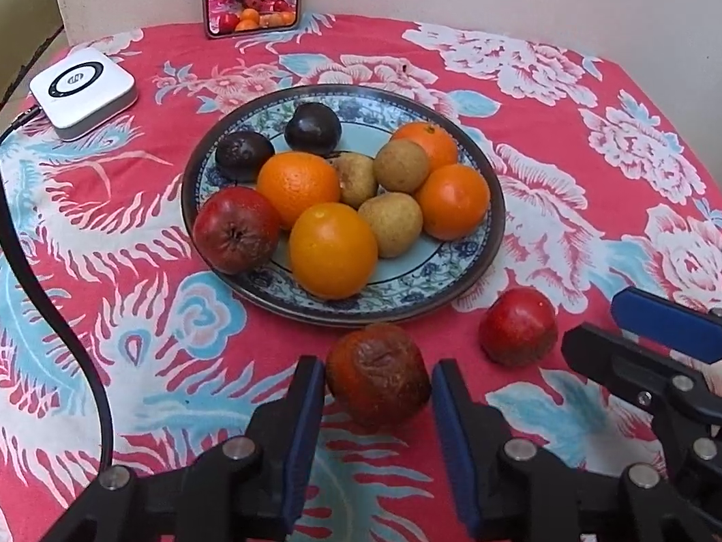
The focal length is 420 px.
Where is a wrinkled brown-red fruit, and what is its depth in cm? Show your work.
Pixel: (378, 375)
Opposite edges: (359, 330), (395, 425)
Size in the image = √((395 - 359)² + (425 - 330)²) = 102 px
Actual size ≈ 3.0 cm
Distance = focal length × actual size / size in the image = 420 × 3.0 / 102 = 12.4 cm
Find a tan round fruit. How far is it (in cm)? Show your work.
Pixel: (400, 166)
Opposite edges: (374, 166), (429, 166)
Size in the image = 429 - 374 = 55 px
Actual size ≈ 2.3 cm
Distance = focal length × actual size / size in the image = 420 × 2.3 / 55 = 17.6 cm
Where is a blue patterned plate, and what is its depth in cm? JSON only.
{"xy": [416, 283], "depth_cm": 17.1}
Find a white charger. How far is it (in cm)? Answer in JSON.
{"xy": [86, 89], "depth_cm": 20.1}
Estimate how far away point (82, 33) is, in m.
0.253
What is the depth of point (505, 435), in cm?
8.5
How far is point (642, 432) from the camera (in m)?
0.148
